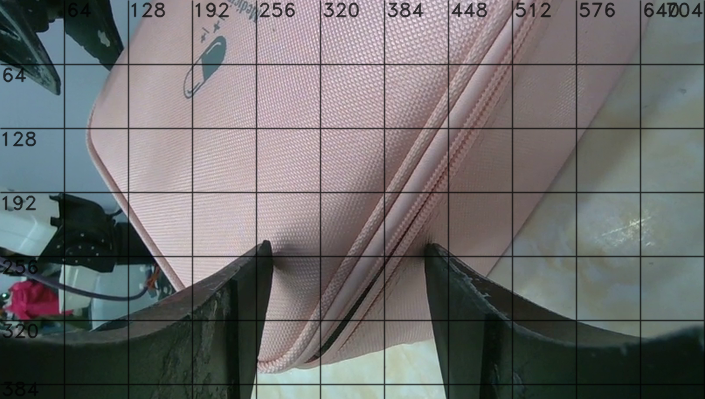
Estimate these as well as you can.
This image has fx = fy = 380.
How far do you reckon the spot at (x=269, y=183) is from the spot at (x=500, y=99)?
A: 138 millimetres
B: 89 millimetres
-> B
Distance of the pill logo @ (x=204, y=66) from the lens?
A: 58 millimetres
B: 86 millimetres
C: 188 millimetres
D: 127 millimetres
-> C
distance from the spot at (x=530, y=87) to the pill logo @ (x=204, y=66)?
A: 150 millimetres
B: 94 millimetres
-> A
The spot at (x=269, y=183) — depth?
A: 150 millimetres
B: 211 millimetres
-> A
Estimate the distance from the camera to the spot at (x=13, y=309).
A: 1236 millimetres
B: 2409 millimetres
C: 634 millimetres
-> B
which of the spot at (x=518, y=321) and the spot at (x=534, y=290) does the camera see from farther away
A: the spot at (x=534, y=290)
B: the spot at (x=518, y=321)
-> A
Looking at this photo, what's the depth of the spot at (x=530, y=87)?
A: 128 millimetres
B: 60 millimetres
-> A
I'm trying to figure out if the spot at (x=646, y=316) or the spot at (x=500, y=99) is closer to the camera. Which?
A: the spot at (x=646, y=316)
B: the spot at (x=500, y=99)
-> B
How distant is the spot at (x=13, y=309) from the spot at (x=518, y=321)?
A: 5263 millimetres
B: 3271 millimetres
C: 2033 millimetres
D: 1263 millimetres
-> B
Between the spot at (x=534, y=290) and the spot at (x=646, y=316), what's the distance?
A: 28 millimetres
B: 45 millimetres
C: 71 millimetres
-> B
